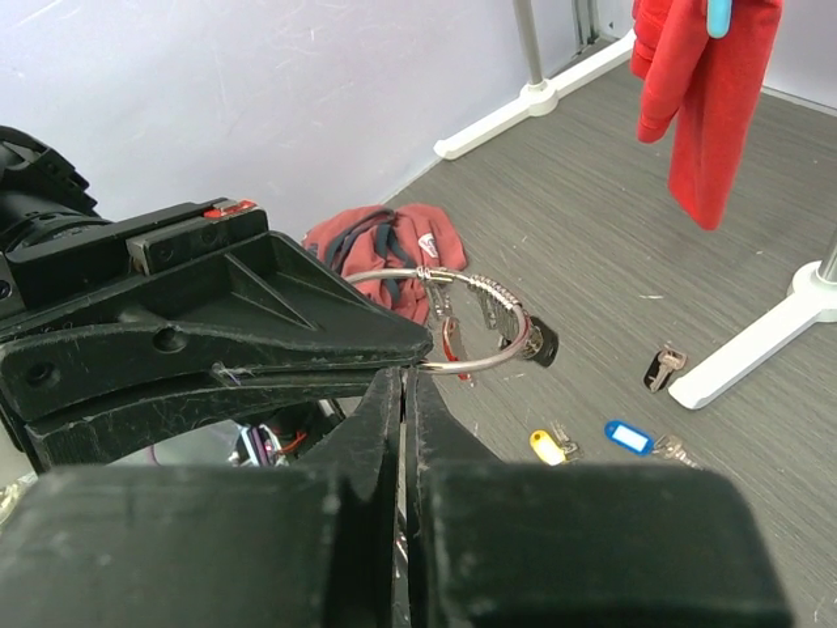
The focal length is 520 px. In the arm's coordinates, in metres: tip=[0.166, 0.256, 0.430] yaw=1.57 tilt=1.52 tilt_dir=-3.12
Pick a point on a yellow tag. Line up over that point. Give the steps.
Yellow tag: pixel (547, 450)
Spot straight below the gripper: (572, 595)
Gap right in the picture: about -0.002 m
Gap up in the picture: about 0.133 m
Picture right, in the arm's axes = (cos(yaw), sin(yaw)) = (cos(1.57), sin(1.57)) = (0.001, 1.000)
Picture up, in the arm's axes = (-sin(yaw), cos(yaw)) = (-1.000, 0.001)
Move = gap right * picture right + gap up * picture up = -0.002 * (0.001, 1.000) + 0.133 * (-1.000, 0.001) = (-0.133, -0.002) m
New position = tip + move = (0.166, 0.256) + (-0.133, -0.002) = (0.033, 0.254) m
Distance to move = sqrt((-0.133)^2 + (-0.002)^2) = 0.133 m
Lined up before moving (within 0.02 m)? 0.133 >= 0.02, so no
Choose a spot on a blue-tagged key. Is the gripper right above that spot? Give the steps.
Blue-tagged key: pixel (620, 432)
Spot straight below the gripper: (572, 595)
Gap right in the picture: about 0.073 m
Gap up in the picture: about 0.142 m
Picture right, in the arm's axes = (cos(yaw), sin(yaw)) = (cos(1.57), sin(1.57)) = (0.001, 1.000)
Picture up, in the arm's axes = (-sin(yaw), cos(yaw)) = (-1.000, 0.001)
Move = gap right * picture right + gap up * picture up = 0.073 * (0.001, 1.000) + 0.142 * (-1.000, 0.001) = (-0.142, 0.073) m
New position = tip + move = (0.166, 0.256) + (-0.142, 0.073) = (0.024, 0.329) m
Distance to move = sqrt((-0.142)^2 + 0.073^2) = 0.160 m
Lined up (within 0.02 m)? 0.160 >= 0.02, so no
